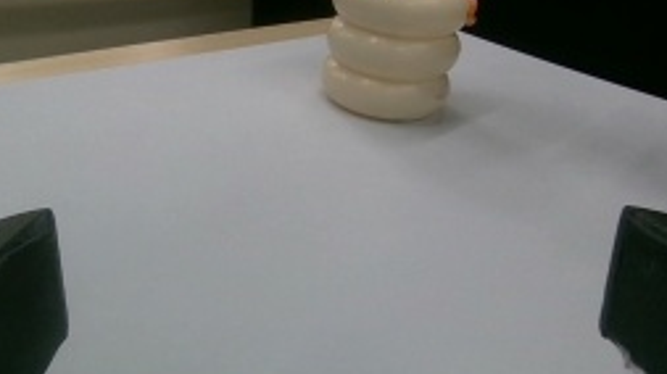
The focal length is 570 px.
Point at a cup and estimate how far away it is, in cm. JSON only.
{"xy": [399, 19], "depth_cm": 39.3}
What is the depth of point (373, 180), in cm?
35.9
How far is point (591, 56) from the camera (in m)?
1.007
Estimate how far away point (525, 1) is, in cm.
109.5
